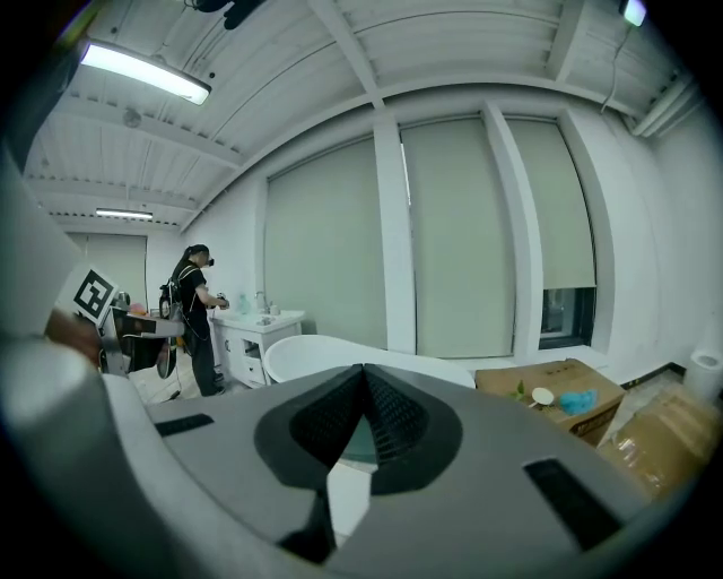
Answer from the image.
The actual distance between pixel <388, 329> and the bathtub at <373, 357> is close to 0.25 meters.
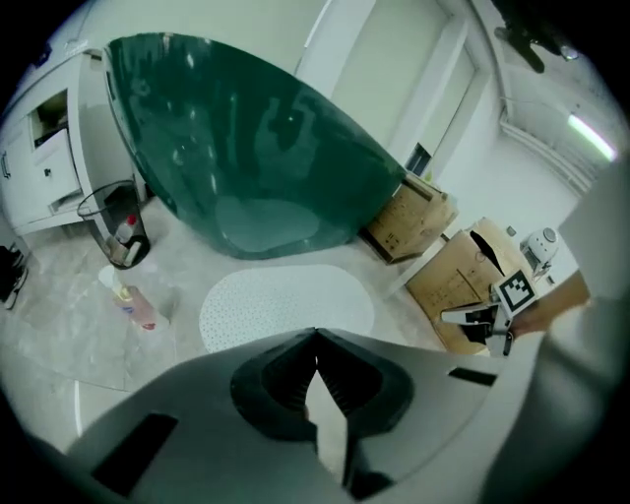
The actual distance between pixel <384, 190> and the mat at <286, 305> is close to 0.66 meters.
